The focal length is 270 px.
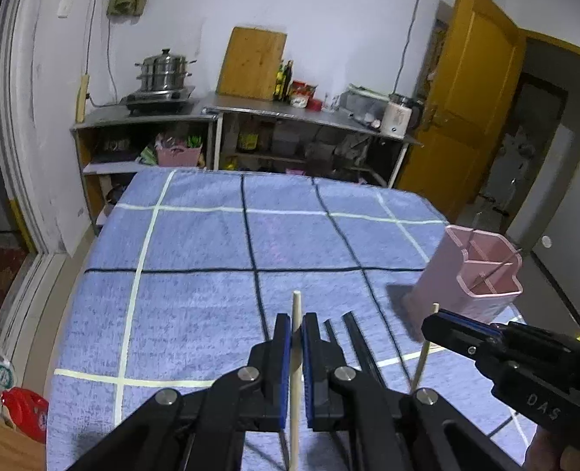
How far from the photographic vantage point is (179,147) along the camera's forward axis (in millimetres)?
1107

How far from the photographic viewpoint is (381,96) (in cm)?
133.2

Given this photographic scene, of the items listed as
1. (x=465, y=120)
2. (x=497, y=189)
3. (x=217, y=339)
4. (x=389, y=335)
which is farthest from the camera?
(x=497, y=189)

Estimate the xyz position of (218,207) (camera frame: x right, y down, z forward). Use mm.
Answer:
(-129, -51, 468)

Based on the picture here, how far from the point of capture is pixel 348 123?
1.31 meters

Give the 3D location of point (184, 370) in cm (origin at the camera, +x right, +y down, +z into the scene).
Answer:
(-11.0, 13.7, 23.4)

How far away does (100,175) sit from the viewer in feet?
3.81

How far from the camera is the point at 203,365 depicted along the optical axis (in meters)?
0.24

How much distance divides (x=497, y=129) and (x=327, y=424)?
7.455ft

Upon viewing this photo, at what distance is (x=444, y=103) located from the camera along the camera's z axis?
128.3 cm

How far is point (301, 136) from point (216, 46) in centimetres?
78.4

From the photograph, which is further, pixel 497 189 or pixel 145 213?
pixel 497 189

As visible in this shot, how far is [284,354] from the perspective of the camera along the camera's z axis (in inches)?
3.45

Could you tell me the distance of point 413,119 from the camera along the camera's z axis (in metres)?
1.26

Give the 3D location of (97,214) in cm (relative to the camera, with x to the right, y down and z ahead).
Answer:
(-108.6, -13.8, 121.9)

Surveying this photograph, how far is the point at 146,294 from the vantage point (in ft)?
0.96

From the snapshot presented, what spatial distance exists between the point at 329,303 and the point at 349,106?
148.5cm

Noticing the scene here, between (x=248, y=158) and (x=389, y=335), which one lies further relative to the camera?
(x=248, y=158)

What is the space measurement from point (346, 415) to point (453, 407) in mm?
32

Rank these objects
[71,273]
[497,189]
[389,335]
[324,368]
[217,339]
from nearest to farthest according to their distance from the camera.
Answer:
1. [324,368]
2. [217,339]
3. [389,335]
4. [71,273]
5. [497,189]

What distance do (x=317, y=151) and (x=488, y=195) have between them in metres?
2.93

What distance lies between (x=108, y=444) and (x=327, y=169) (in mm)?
1566

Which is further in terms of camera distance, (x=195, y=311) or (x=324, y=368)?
(x=195, y=311)
